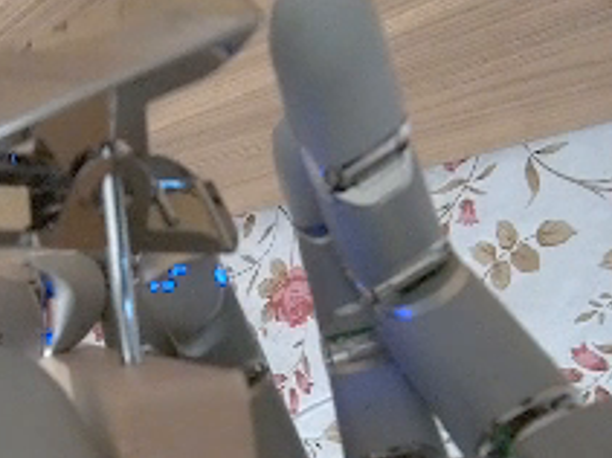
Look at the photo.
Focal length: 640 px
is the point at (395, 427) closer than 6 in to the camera Yes
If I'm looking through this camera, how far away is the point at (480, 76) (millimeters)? Close to 495 mm.
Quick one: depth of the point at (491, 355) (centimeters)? 10.6 cm or so.
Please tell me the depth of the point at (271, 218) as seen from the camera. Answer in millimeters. Approximately 699 mm.
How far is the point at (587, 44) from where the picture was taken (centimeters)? Maybe 46.8 cm.
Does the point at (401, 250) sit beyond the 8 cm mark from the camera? Yes
